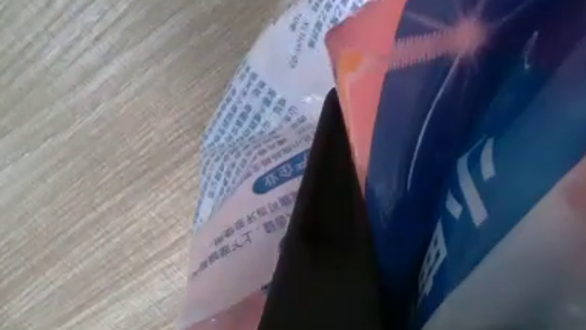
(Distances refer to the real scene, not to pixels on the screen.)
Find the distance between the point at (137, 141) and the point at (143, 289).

approx. 66 millimetres

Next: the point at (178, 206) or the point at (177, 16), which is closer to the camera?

the point at (177, 16)

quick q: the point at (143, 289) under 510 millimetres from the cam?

yes

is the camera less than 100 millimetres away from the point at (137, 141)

no

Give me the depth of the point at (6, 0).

approx. 175 millimetres

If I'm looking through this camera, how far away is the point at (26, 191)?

approx. 205 millimetres

